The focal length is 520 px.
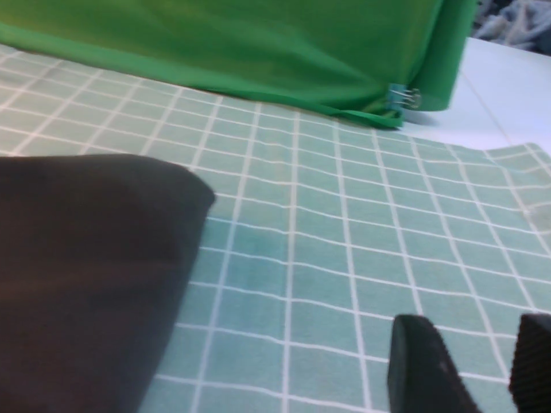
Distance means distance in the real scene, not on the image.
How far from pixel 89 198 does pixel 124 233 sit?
0.047m

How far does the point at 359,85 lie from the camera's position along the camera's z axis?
633mm

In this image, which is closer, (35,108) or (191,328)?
(191,328)

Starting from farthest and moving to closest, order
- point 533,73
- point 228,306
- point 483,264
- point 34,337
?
1. point 533,73
2. point 483,264
3. point 228,306
4. point 34,337

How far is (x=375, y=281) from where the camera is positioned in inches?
15.10

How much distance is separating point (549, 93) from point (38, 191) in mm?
874

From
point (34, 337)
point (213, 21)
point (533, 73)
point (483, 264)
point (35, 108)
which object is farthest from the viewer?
point (533, 73)

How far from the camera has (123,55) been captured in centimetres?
63.3

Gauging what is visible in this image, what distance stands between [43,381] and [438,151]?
49.1 centimetres

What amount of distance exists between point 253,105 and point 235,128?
7.4cm

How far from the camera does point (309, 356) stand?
31.1cm

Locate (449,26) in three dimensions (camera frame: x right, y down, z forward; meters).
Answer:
(0.202, -0.209, 0.605)

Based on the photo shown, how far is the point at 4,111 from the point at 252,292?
313mm

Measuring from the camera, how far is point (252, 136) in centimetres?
55.2

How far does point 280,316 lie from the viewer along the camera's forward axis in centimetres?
33.5

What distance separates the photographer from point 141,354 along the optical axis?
0.928 ft

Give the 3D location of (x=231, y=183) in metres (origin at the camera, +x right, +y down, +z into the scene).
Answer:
(-0.040, -0.021, 0.466)

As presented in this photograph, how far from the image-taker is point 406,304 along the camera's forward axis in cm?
36.7

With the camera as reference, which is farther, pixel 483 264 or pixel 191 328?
pixel 483 264

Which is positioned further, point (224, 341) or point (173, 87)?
point (173, 87)

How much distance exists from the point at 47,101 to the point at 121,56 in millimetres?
135

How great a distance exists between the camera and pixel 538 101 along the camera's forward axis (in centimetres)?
87.2

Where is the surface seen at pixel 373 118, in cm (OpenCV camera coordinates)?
(12.0, -10.7, 63.3)
